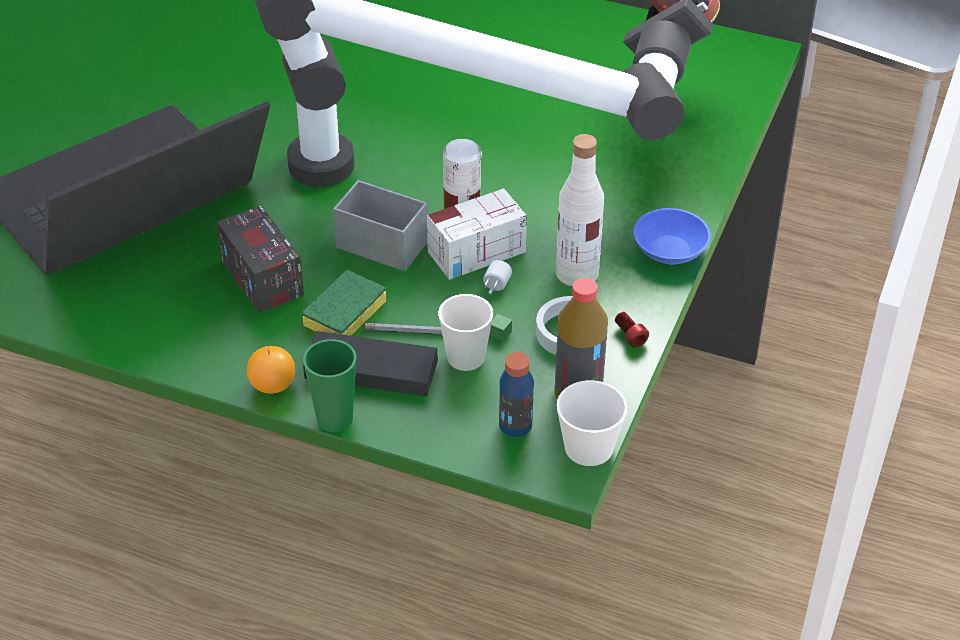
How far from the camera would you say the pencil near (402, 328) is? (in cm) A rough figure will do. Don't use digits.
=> two hundred twenty-five centimetres
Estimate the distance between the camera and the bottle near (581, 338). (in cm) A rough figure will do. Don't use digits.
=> two hundred seven centimetres
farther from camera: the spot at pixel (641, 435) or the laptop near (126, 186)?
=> the spot at pixel (641, 435)
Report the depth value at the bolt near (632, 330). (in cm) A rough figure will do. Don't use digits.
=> two hundred twenty-two centimetres
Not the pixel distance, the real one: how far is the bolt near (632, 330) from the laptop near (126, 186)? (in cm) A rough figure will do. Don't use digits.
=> seventy centimetres
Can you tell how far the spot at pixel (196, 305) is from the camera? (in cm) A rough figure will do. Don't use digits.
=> two hundred thirty centimetres
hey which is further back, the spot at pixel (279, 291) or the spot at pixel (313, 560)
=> the spot at pixel (313, 560)
